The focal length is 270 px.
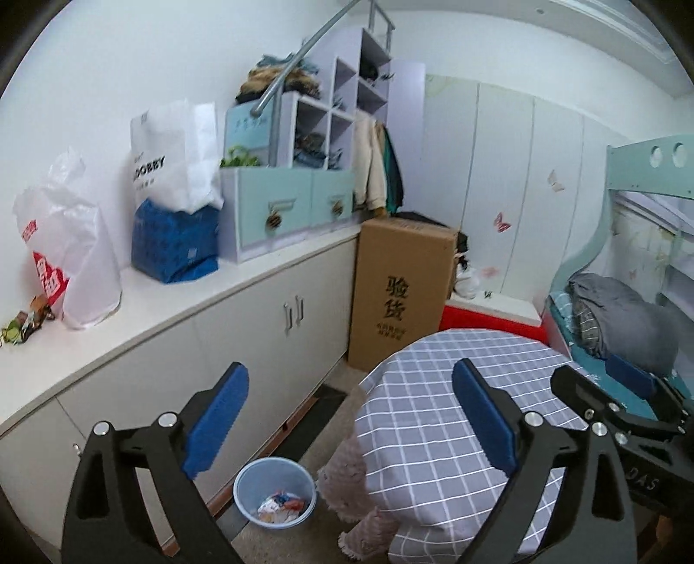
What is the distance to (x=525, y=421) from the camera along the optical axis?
0.203 ft

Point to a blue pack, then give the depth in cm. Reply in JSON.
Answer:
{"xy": [175, 242], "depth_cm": 57.8}

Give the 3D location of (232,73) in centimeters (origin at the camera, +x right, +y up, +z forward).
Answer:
(-49.6, 91.5, 77.3)

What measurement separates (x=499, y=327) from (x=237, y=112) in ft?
5.806

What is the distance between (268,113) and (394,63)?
1.199 m

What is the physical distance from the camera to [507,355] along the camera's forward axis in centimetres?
53.7

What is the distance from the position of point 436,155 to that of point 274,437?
1.856m

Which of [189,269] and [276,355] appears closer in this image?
[189,269]

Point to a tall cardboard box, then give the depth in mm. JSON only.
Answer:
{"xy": [399, 286], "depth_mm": 1232}

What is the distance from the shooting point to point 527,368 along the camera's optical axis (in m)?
0.487

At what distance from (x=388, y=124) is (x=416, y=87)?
1.116ft

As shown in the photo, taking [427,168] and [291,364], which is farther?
[427,168]

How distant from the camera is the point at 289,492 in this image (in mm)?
740

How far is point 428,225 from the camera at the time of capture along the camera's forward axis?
52.67 inches

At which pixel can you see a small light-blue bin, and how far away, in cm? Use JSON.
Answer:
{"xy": [274, 490], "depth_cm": 72.8}

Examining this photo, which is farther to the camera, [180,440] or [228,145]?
[228,145]

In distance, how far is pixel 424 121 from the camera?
1492 mm

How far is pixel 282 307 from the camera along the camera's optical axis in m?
0.844

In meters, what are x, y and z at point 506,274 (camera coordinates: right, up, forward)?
(1.100, 0.100, 1.629)

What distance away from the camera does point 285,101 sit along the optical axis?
754mm

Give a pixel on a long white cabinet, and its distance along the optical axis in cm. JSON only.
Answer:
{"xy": [260, 321], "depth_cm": 75.6}
